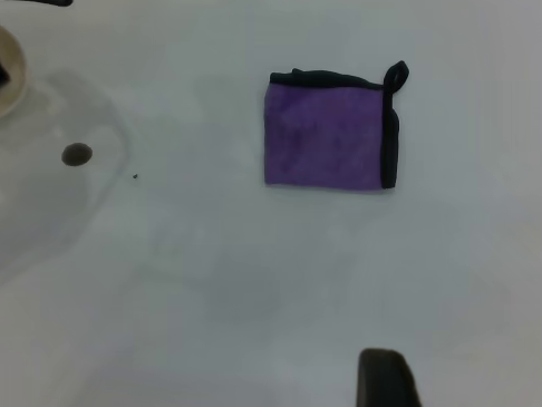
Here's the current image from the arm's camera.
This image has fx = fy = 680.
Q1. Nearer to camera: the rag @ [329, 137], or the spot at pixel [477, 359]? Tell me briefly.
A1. the spot at pixel [477, 359]

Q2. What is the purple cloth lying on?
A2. A pale, smooth surface

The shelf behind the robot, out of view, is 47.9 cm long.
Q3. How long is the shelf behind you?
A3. 47.9 cm

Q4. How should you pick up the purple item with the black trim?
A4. Pinch the black loop at its corner and lift gently.

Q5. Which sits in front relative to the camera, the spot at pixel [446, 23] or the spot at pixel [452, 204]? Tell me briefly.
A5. the spot at pixel [452, 204]

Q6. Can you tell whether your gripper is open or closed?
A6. Not clearly; only a dark part shows at the bottom edge

